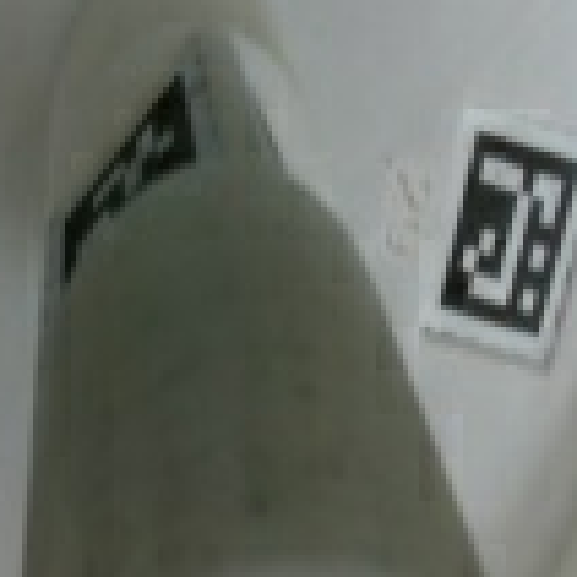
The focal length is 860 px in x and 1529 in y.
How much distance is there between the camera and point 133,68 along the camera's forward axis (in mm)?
122

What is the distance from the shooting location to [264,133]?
0.104 metres

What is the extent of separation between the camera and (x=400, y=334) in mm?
171

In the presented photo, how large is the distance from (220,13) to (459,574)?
0.265ft

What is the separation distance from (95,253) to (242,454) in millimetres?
35

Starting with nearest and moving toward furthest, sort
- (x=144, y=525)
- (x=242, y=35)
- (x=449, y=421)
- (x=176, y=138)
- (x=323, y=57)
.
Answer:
(x=144, y=525) < (x=176, y=138) < (x=242, y=35) < (x=323, y=57) < (x=449, y=421)

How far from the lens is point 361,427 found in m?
0.069

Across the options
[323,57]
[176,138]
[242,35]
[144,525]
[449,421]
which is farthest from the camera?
[449,421]

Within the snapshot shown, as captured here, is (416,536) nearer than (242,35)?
Yes

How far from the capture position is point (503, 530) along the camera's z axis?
187 millimetres

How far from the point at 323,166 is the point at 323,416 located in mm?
92

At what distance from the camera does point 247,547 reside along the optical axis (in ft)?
0.193

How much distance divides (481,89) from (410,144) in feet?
0.044

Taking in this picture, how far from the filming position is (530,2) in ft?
0.519

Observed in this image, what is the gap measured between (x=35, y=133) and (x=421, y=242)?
0.238ft

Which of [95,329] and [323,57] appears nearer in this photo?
[95,329]

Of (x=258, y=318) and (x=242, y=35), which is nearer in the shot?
(x=258, y=318)

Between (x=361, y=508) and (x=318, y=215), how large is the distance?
0.031m

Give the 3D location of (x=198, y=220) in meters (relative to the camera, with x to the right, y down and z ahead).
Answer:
(-0.009, -0.004, 0.085)

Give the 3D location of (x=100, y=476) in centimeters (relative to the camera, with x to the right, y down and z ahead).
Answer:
(-1.5, 0.9, 6.9)

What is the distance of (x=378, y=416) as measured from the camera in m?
0.072

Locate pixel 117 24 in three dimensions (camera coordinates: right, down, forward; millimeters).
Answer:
(-27, -24, 133)

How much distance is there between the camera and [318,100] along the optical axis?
6.09 inches
